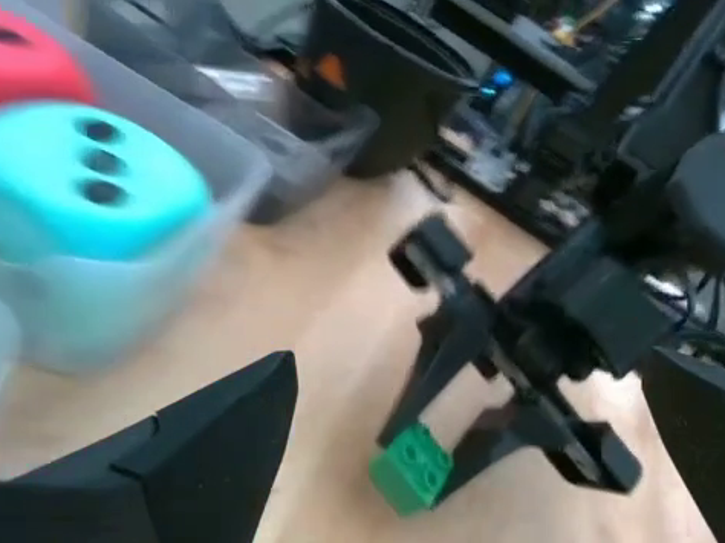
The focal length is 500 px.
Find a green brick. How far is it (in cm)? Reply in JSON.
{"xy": [412, 465], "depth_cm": 23.7}
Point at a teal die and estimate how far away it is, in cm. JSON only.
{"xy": [61, 182], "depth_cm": 19.2}
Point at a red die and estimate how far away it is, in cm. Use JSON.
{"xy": [0, 65], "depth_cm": 22.1}
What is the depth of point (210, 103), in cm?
36.2
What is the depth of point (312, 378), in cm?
29.6
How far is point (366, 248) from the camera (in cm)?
42.5
